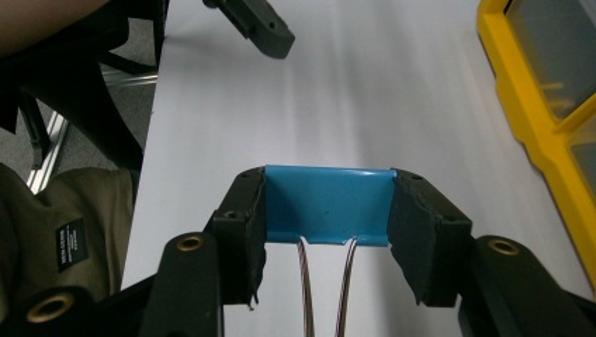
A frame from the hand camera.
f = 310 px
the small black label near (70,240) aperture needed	2.8 centimeters
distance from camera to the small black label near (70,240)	30.1 centimeters
